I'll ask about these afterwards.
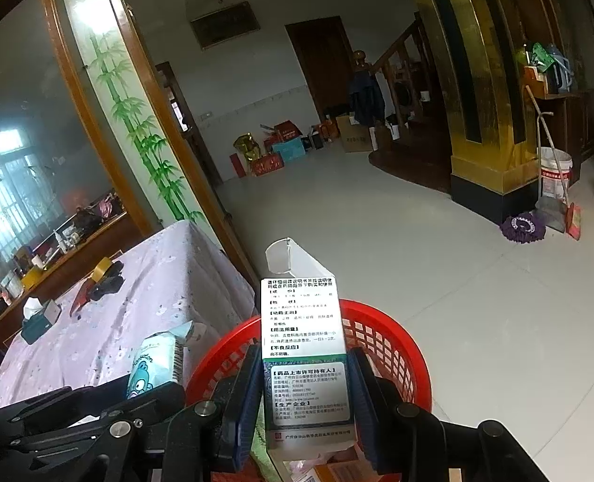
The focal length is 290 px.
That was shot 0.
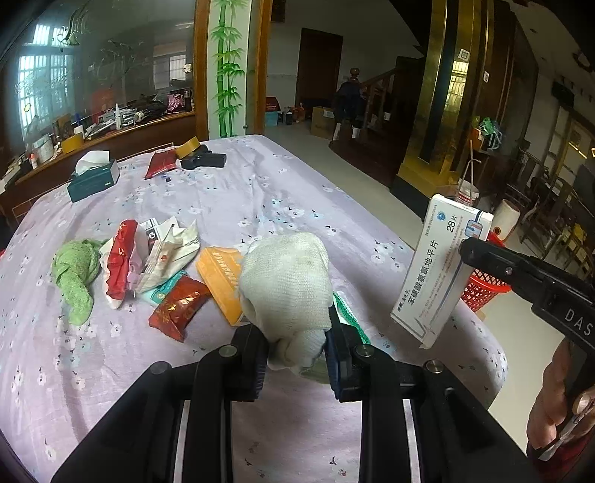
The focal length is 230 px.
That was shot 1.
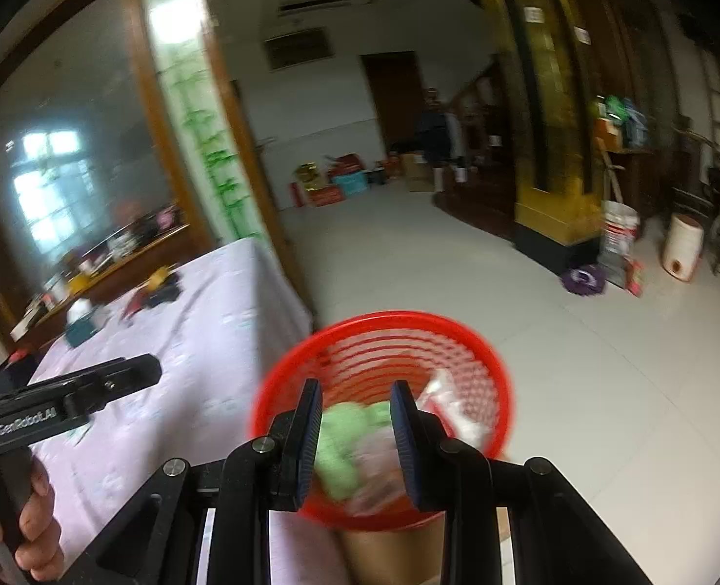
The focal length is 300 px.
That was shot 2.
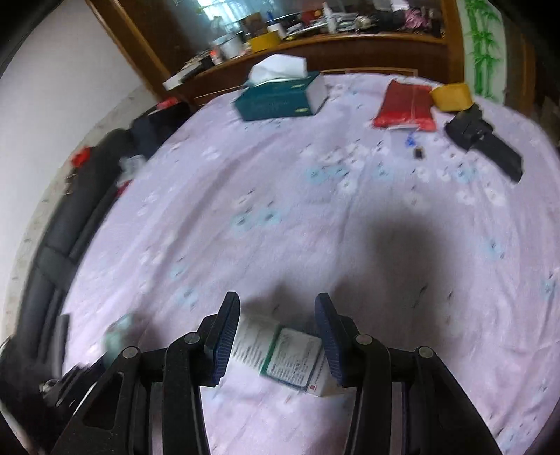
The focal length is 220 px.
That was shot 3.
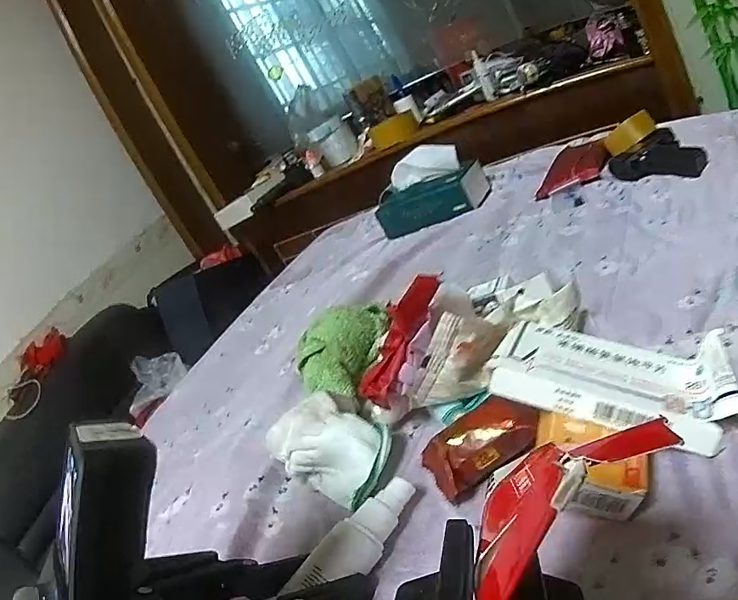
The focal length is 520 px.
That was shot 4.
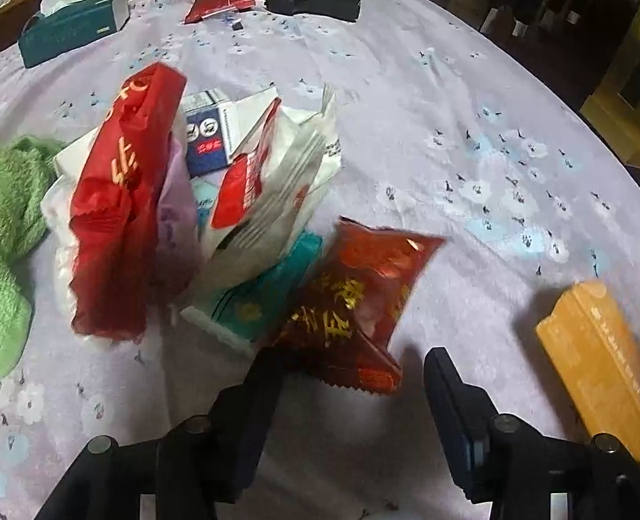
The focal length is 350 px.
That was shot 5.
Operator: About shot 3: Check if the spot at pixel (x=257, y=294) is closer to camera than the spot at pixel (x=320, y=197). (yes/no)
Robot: yes
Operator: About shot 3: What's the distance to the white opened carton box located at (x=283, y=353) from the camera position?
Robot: roughly 0.117 m
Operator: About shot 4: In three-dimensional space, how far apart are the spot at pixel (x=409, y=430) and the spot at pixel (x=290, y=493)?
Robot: roughly 0.101 m
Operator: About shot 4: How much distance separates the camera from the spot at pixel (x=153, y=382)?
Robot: roughly 1.368 m
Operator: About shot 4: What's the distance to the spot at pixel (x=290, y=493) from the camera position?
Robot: roughly 0.357 m
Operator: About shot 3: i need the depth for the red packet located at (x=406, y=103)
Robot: roughly 0.211 m
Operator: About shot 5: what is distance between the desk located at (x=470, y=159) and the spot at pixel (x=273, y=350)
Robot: roughly 0.171 m
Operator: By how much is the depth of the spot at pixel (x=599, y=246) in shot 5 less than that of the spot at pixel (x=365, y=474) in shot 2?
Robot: 0.055 m
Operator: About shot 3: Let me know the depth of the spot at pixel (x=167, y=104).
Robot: roughly 0.867 m
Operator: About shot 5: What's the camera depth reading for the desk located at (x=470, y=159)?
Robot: roughly 0.202 m
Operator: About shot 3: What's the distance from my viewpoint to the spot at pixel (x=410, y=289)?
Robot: roughly 0.127 m
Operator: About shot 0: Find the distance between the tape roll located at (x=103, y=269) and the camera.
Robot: roughly 0.646 m
